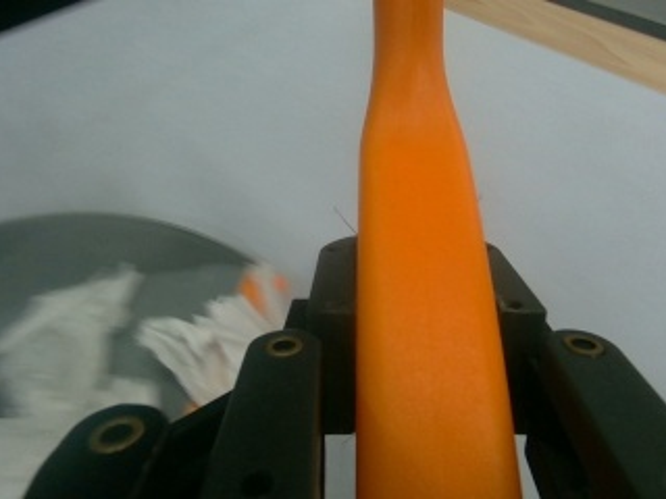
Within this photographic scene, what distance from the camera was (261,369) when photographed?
68 mm

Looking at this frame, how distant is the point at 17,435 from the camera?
0.181 metres

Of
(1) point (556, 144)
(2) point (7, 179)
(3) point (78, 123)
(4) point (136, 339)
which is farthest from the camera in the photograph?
(3) point (78, 123)

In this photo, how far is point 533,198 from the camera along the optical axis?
223 mm

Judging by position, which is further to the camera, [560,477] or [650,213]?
[650,213]

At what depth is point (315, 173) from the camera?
247 millimetres

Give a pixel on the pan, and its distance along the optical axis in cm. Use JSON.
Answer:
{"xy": [50, 250], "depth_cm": 23.4}

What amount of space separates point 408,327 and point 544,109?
0.242m

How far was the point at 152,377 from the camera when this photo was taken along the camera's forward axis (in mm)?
189

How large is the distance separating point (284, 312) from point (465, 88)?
184 mm

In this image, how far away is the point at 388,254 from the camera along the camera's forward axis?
0.263 ft

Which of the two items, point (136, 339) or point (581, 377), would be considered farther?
point (136, 339)

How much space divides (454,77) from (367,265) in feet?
0.807

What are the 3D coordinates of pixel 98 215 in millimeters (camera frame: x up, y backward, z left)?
(18, -245, 122)

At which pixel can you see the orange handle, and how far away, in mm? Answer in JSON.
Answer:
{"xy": [425, 258], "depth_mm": 79}

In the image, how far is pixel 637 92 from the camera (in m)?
0.265

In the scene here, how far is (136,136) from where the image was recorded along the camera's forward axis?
281mm

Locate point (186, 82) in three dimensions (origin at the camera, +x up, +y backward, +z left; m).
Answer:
(0.112, -0.309, 0.097)

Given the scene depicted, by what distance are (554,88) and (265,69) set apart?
18.9cm
